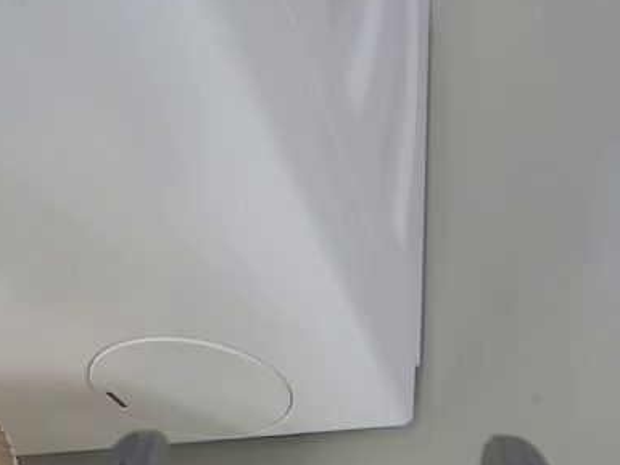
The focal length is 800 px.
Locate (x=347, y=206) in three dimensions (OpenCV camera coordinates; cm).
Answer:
(1.5, -1.0, 32.6)

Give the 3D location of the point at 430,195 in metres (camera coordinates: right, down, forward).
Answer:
(0.082, -0.023, 0.544)

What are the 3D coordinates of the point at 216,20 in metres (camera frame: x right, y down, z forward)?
(-0.027, -0.061, 0.238)

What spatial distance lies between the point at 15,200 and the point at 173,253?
62 millimetres

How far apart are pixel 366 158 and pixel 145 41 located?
0.145 metres

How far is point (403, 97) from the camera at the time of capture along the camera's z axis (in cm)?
48.1

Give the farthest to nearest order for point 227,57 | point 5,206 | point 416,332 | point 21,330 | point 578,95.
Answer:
point 578,95 > point 416,332 > point 21,330 > point 5,206 > point 227,57

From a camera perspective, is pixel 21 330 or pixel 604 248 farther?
pixel 604 248

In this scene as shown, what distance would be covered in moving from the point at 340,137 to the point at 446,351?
7.11 inches

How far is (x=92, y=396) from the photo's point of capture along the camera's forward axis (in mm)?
408

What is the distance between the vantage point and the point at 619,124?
53.4 centimetres

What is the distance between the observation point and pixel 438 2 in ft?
2.275

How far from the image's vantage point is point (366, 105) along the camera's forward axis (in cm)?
37.8

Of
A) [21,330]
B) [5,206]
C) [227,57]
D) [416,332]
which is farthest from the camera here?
[416,332]

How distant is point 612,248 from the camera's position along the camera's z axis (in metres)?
0.467

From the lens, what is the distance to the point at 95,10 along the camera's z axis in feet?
0.766

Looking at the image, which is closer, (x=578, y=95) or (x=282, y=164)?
(x=282, y=164)

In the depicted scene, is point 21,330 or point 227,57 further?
point 21,330

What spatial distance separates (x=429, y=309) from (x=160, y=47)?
28.2 centimetres

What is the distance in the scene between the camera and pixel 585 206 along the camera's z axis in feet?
1.628

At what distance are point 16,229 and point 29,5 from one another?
10.5 cm

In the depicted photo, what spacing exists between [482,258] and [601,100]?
0.499 feet

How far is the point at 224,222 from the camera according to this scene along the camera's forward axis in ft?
0.974
